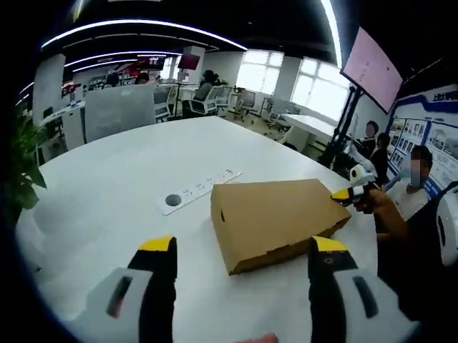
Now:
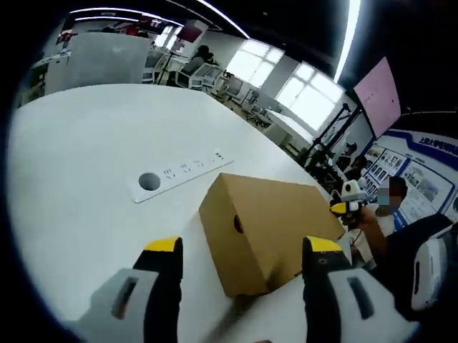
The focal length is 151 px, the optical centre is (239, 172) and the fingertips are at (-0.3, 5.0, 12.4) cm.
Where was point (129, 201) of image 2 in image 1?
[159, 215]
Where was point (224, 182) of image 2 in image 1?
[217, 192]
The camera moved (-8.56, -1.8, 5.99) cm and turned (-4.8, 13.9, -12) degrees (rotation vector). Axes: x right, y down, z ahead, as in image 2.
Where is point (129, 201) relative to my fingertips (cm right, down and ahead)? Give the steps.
Same point in image 1: (159, 215)
Lens distortion: too large to triangulate
Estimated depth ~ 17.5 cm
Right of the camera ~ -16.0 cm
Down from the camera ~ 4.2 cm
From the fingertips = (right, down, depth) - fingertips = (-16.0, 4.2, 17.5) - (-0.3, 5.0, 12.4) = (-15.7, -0.8, 5.1) cm
Between the fingers? no
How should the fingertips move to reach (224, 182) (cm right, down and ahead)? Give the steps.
Same point in image 1: (217, 192)
Lens distortion: small
Corrected for the turn = (217, 192) rotated by (4.8, -13.9, 12) degrees = (175, 171)
Disparity in x = 175 - 224 = -49 px
Pixels from centre = 175 - 239 = -64 px
Depth = (focal length * move right - pixels from centre * move ahead) / disparity = (151 * (-8.56) - (-64) * 5.99) / (-49) = (-1292.56 - (-383.36)) / (-49) = -909.2 / (-49) = 18.6 cm
Right of the camera = (x - centre x) * depth / focal length = (224 - 239) * 18.6 / 151 = -1.8 cm
Down from the camera = (y - centre y) * depth / focal length = (182 - 172) * 18.6 / 151 = 1.2 cm
From the fingertips = (right, down, depth) - fingertips = (-1.8, 1.2, 18.6) - (-0.3, 5.0, 12.4) = (-1.5, -3.8, 6.2) cm
Between the fingers? no
